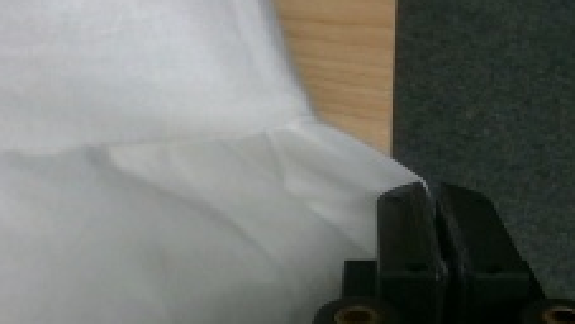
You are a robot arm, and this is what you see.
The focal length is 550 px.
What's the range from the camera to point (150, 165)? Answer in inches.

approximately 5.5 inches

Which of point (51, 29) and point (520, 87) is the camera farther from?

point (520, 87)

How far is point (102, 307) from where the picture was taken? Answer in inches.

approximately 4.0 inches

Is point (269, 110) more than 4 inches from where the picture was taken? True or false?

true

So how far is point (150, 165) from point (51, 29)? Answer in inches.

approximately 1.9 inches

